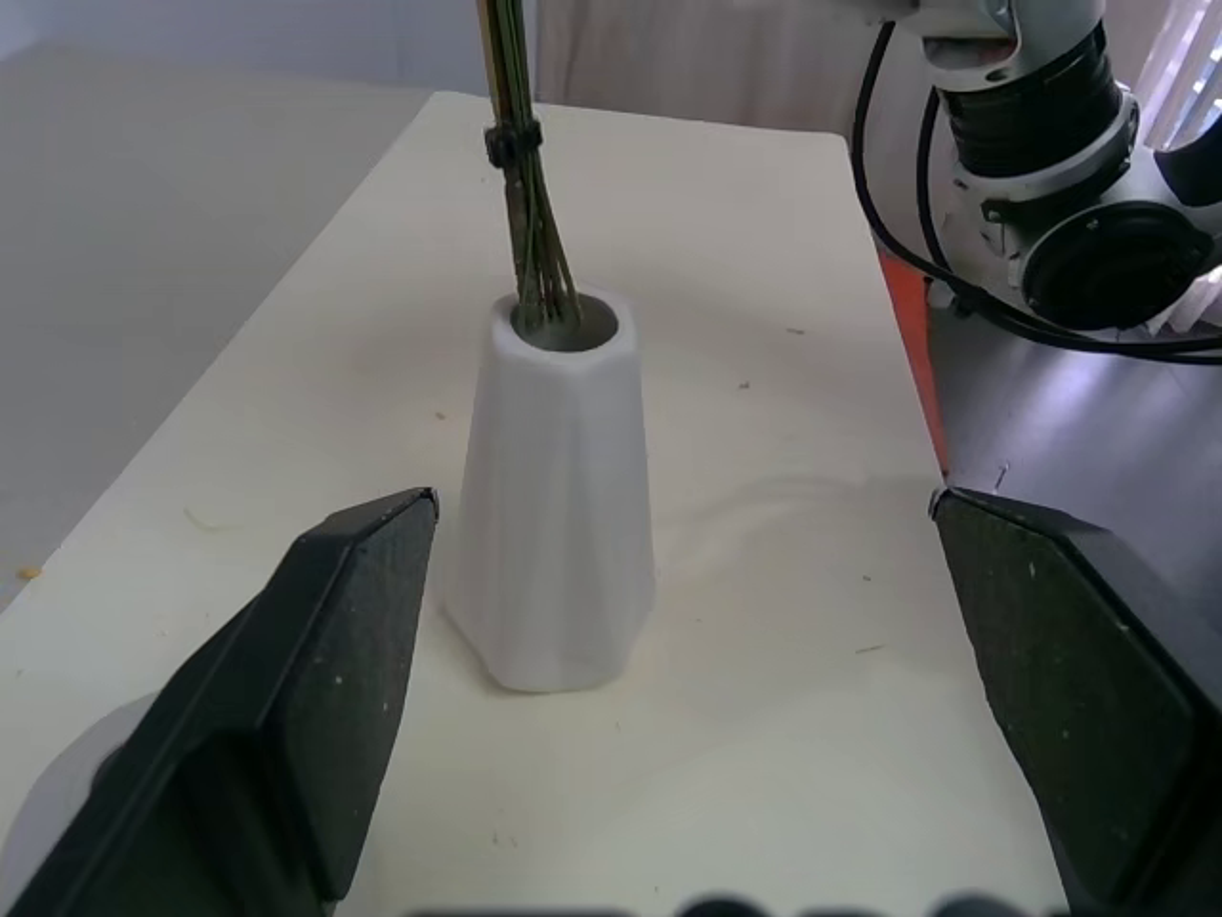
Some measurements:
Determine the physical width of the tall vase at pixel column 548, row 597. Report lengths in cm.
~5.9 cm.

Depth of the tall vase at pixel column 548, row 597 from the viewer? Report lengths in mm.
~238 mm.

